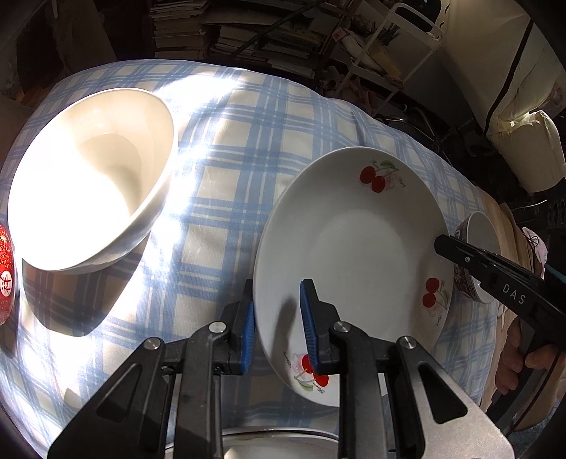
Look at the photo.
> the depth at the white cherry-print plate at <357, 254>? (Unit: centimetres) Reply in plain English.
Depth: 15.7 cm.
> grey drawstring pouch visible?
No.
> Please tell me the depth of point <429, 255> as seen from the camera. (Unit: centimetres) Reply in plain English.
Depth: 16.9 cm.
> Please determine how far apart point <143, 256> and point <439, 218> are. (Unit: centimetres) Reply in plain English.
Around 24.6 cm.
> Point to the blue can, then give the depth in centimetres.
This image doesn't seem to have a blue can in it.
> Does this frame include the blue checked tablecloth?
Yes.
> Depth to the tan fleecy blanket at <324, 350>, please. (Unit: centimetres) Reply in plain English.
I don't see the tan fleecy blanket anywhere in the frame.
